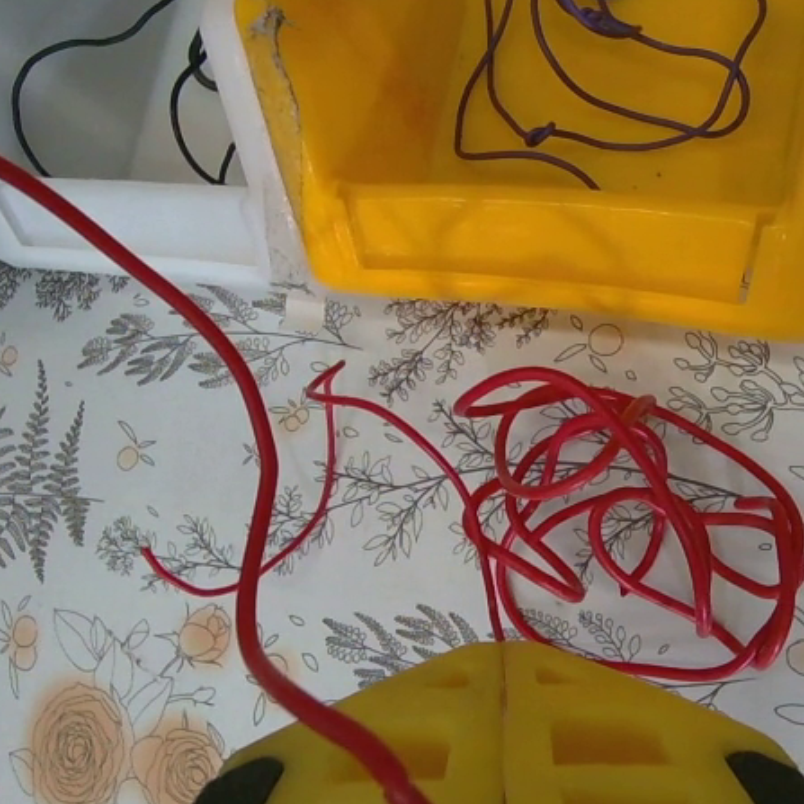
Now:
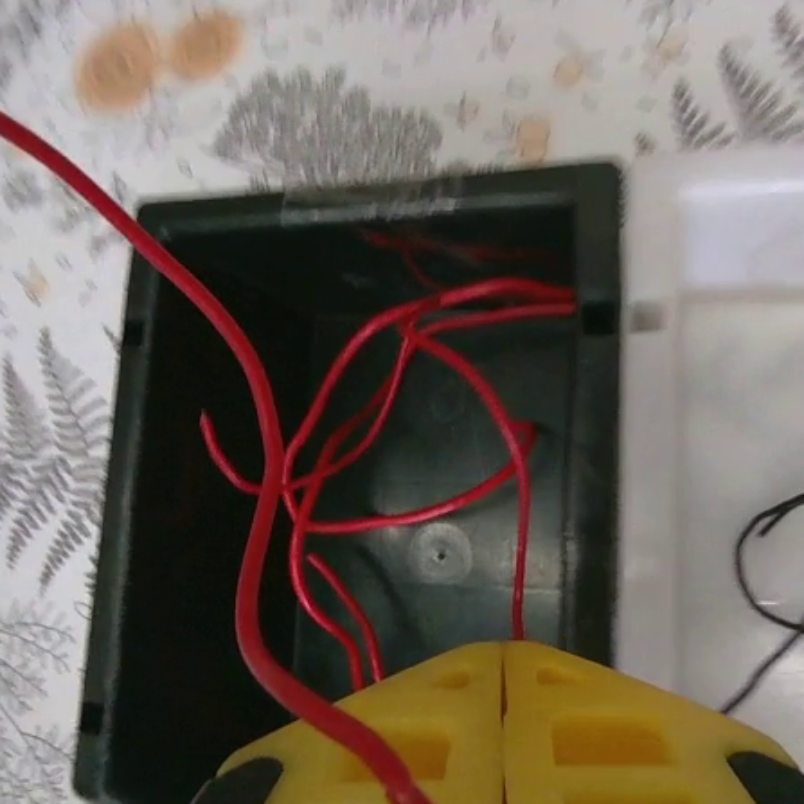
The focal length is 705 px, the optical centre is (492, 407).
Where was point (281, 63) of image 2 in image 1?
out of view
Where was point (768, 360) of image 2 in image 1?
out of view
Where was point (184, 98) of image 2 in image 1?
out of view
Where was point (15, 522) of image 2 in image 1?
out of view
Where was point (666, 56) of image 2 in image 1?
out of view
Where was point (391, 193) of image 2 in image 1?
out of view
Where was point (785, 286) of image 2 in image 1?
out of view
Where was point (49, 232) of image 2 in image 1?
out of view
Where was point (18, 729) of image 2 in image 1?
out of view
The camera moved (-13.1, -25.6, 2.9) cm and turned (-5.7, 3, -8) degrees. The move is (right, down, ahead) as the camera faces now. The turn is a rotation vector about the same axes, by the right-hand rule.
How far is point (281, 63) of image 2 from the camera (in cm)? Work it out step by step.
Match in image 1: out of view, so can't triangulate
Depth by eye ≈ 26.4 cm
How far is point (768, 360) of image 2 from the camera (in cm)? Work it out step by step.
Match in image 1: out of view, so can't triangulate
Depth by eye ≈ 20.7 cm
